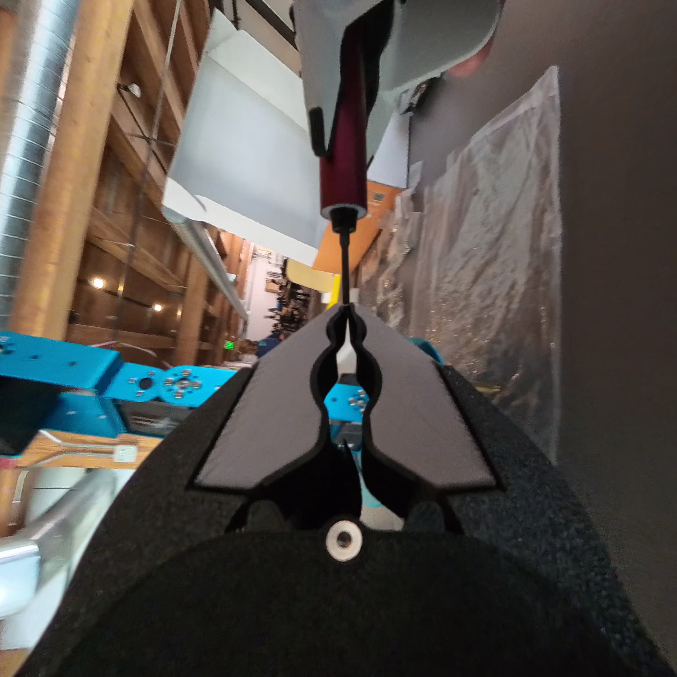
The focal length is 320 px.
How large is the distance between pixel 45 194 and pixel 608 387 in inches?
131.18

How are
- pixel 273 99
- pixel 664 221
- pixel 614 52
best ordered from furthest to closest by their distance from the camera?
1. pixel 273 99
2. pixel 614 52
3. pixel 664 221

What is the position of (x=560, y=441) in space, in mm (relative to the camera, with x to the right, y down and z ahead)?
(116, 53, 160)

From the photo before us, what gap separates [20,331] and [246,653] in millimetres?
3168

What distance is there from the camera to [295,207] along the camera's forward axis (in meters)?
0.667

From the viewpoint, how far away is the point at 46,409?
188mm

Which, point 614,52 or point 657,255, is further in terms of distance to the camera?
point 614,52

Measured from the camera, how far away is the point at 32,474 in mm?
2564

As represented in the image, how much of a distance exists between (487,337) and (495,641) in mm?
208

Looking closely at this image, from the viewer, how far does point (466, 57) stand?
12.1 centimetres

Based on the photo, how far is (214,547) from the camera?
5.2 centimetres

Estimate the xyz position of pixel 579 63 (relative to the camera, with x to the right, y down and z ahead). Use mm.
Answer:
(144, -163, 179)

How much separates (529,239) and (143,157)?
556.4 cm

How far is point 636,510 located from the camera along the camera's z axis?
0.125 meters

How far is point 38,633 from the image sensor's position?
3514 mm

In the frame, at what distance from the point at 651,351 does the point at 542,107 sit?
0.578ft

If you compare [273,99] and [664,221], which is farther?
[273,99]

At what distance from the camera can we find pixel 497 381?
0.210 metres

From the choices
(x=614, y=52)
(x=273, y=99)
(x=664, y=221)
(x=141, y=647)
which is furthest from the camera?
(x=273, y=99)

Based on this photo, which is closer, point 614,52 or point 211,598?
point 211,598

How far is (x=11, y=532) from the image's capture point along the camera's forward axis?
236.7cm

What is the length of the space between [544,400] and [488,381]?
46mm

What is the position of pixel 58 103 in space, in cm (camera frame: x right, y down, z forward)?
(-184.1, -156.8, 215.9)
